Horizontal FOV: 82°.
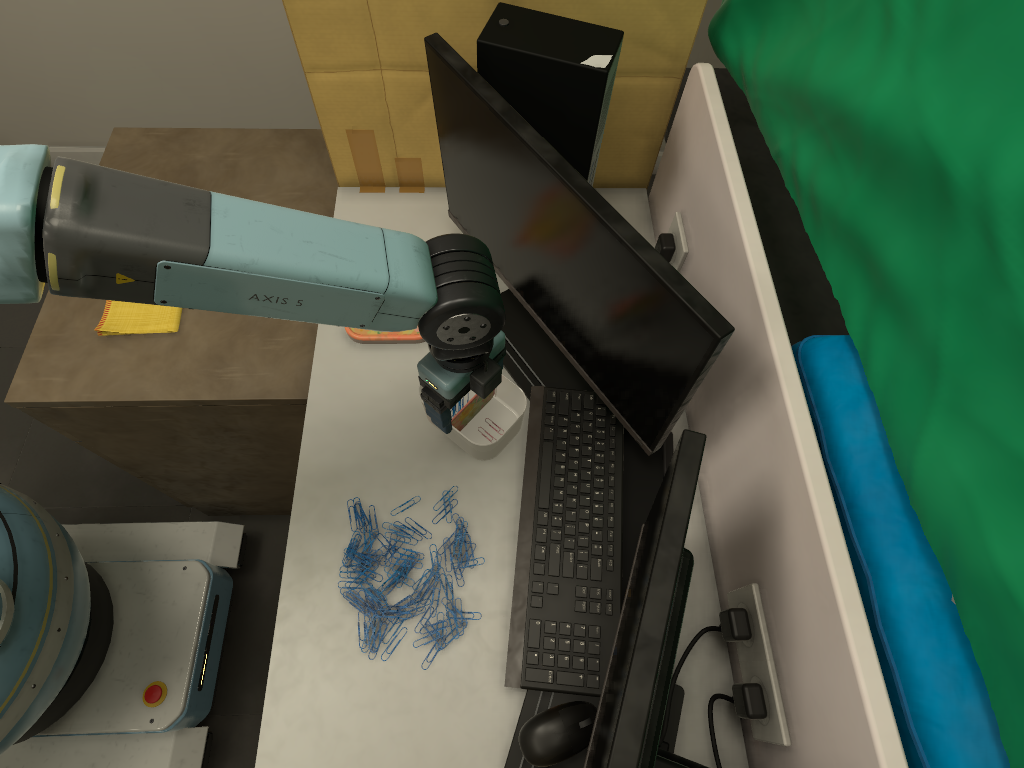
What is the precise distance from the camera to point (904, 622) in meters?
0.527

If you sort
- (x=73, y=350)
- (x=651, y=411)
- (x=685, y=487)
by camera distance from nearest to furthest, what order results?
(x=685, y=487)
(x=651, y=411)
(x=73, y=350)

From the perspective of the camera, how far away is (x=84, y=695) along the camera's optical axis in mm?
1196

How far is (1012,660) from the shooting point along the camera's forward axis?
0.449 meters

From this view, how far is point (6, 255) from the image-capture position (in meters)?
0.351

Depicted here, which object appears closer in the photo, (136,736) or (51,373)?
(51,373)

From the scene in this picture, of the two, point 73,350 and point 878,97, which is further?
point 73,350

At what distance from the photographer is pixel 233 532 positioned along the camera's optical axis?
1.448 metres

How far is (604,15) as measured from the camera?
2.783 feet

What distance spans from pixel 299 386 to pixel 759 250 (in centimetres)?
71.4

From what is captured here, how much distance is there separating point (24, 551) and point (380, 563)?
0.640 metres

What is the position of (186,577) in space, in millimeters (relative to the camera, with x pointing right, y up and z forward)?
(-724, -430, 1305)

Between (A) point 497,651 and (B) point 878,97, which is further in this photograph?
(A) point 497,651

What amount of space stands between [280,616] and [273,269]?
0.543 metres

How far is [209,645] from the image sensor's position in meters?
1.297

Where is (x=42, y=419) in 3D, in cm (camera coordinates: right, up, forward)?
(-79.9, -6.0, 99.8)

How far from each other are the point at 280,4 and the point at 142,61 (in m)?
0.496

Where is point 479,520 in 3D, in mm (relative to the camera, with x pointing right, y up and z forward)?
(-47, -196, 842)

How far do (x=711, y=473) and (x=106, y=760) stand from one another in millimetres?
1340

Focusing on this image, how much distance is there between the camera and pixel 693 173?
0.891m

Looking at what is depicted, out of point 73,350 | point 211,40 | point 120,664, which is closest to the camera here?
point 73,350

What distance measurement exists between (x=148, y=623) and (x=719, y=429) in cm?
124.4

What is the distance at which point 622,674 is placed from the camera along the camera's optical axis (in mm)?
469
